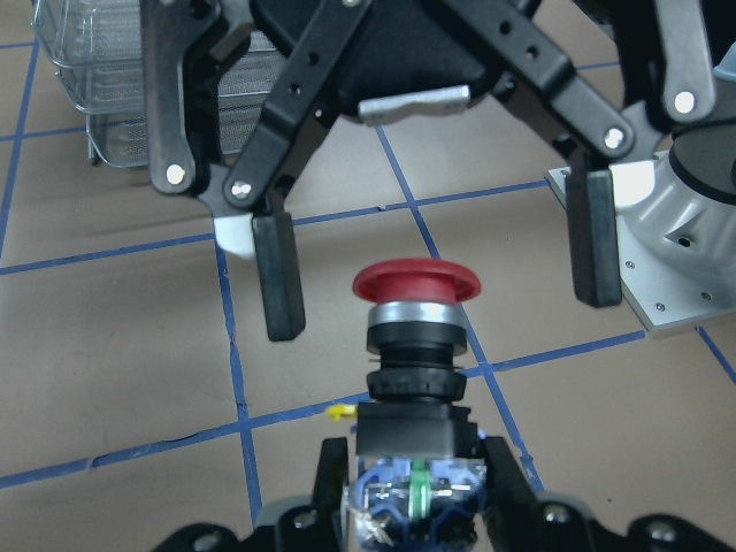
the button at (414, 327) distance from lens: 0.143 metres.
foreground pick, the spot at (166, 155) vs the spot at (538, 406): The spot at (166, 155).
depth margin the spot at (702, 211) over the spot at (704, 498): 0.116 metres.
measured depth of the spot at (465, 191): 0.687 metres.
